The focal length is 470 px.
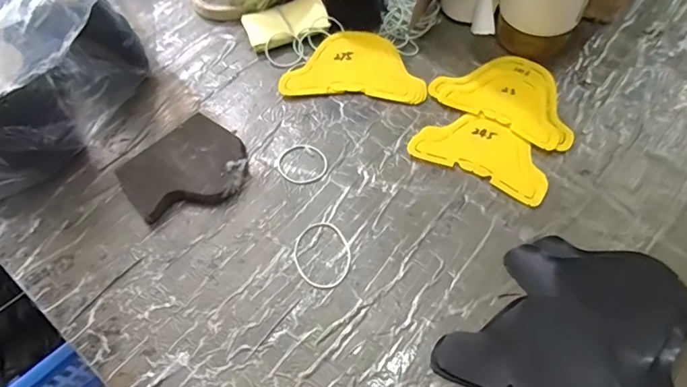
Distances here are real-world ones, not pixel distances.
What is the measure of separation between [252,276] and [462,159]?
0.218 metres

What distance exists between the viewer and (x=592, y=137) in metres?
0.450

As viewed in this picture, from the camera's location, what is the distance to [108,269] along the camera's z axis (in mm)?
400

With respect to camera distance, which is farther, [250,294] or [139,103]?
[139,103]

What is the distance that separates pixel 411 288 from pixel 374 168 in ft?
0.397

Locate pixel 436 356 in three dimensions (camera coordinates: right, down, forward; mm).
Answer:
(68, 120, 349)

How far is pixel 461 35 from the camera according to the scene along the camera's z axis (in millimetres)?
529

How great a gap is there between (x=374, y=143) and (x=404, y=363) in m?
0.206

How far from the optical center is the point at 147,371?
0.353 m

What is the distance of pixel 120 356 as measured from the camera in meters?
0.360

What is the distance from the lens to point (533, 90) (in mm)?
480

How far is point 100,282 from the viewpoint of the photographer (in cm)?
39.4

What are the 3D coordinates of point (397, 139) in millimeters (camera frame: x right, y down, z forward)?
(53, -53, 461)

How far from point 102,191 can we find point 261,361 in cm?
22.3

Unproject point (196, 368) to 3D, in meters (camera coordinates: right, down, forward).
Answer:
(-0.111, 0.131, 0.355)

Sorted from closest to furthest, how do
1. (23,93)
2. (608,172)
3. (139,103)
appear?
(23,93)
(608,172)
(139,103)

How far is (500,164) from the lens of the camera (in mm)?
436

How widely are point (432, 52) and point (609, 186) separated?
0.737 feet

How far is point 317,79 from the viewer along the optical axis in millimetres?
498

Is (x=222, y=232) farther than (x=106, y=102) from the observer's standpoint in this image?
No

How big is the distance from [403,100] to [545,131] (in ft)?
0.462

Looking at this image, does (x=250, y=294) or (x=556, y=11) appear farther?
(x=556, y=11)

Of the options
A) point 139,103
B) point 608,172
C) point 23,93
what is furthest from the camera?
point 139,103
